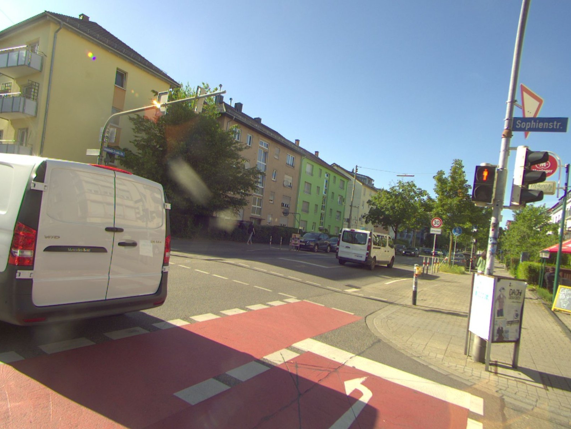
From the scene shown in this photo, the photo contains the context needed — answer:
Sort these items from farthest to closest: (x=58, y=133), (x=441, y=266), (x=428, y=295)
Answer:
(x=441, y=266), (x=58, y=133), (x=428, y=295)

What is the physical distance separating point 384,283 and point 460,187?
1390cm

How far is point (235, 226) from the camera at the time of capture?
93.1 feet

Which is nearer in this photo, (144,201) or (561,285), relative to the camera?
(144,201)

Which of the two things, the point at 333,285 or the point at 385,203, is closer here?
the point at 333,285

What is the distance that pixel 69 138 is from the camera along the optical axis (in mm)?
22647

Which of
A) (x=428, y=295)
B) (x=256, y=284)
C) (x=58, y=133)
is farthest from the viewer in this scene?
(x=58, y=133)

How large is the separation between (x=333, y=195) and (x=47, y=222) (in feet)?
195

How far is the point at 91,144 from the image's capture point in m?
24.0

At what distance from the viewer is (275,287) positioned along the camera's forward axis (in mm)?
9337

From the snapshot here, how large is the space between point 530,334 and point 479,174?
4362 mm

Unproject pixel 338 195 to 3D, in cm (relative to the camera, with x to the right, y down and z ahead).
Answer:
(918, -329, 6281)

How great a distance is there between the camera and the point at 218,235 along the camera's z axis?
25.8 meters

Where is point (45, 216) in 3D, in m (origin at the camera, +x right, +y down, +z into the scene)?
(-2.07, 0.02, 2.94)

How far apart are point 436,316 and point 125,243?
7.53m

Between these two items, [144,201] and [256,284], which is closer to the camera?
[144,201]

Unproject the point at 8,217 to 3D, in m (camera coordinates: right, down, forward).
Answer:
(-2.51, 0.02, 3.07)

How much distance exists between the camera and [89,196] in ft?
10.8

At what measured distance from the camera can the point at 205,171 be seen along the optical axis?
78.7 feet

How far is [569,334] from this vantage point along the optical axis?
7.95m

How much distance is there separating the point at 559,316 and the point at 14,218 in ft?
43.8

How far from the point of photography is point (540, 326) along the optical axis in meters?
8.58

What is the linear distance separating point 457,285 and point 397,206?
36084 millimetres
